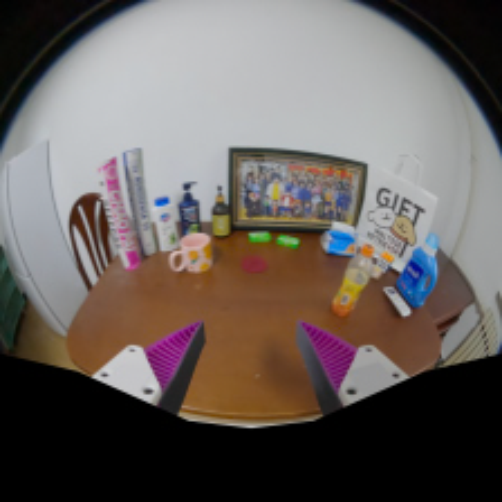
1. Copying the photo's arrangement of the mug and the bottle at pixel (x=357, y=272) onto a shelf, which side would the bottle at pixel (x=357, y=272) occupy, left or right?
Right
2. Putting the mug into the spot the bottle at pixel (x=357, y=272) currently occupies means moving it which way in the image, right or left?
Right
